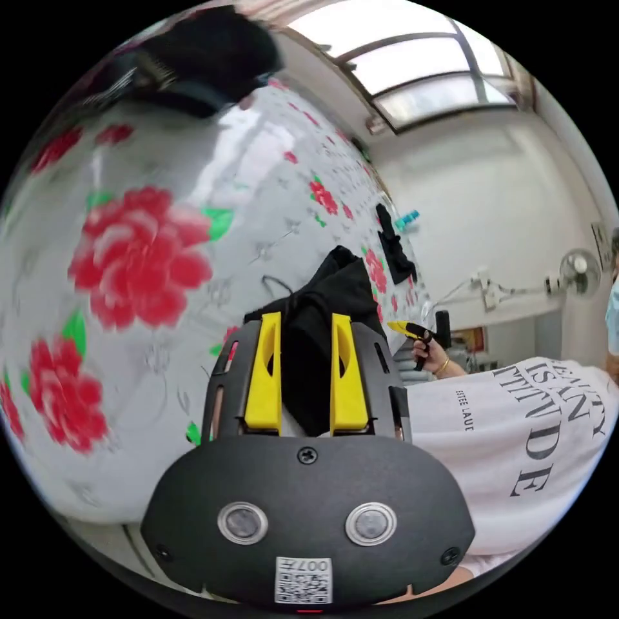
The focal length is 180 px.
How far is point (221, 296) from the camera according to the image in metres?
0.21

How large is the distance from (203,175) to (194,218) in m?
0.09

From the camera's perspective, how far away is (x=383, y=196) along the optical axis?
122.8cm

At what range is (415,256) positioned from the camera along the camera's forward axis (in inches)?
52.80

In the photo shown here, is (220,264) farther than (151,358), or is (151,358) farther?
(220,264)

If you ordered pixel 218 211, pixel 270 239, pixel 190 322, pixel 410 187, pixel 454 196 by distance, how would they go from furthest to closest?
pixel 410 187
pixel 454 196
pixel 270 239
pixel 218 211
pixel 190 322

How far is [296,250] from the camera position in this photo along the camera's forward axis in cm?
33.5

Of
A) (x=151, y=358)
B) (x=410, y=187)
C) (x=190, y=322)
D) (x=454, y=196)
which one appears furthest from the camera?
(x=410, y=187)

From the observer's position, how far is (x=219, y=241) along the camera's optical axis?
0.22 m

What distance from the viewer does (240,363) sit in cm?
8.1

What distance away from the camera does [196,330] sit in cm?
18.1

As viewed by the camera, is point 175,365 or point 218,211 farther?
point 218,211

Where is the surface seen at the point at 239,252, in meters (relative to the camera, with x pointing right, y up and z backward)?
(-0.104, 0.090, -0.241)

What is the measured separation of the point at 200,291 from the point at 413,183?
182.1 centimetres

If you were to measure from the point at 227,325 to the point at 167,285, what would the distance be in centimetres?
8.6

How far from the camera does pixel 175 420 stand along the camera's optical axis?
139 mm

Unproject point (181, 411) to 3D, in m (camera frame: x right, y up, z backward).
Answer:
(-0.139, -0.103, -0.147)

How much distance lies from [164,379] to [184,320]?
0.225 ft

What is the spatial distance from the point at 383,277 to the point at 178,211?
71.4 centimetres

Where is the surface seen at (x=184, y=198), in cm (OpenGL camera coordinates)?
(-17.6, 16.2, -18.2)

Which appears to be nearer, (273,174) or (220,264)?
(220,264)

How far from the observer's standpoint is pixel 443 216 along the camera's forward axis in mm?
1105

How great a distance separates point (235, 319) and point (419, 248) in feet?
5.16
